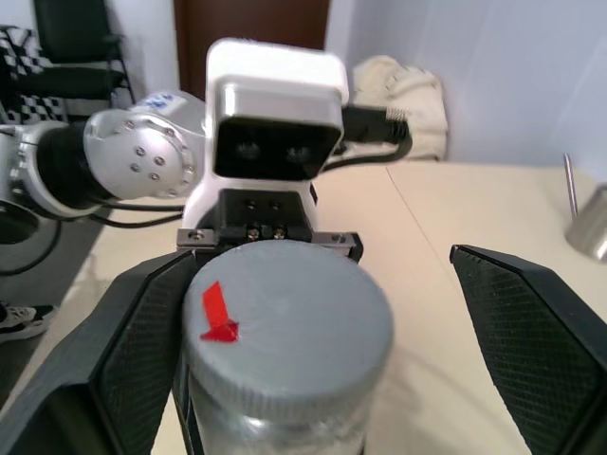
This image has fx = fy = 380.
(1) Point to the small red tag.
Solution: (219,318)
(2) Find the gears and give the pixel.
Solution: I can't tell, because I don't see any gears.
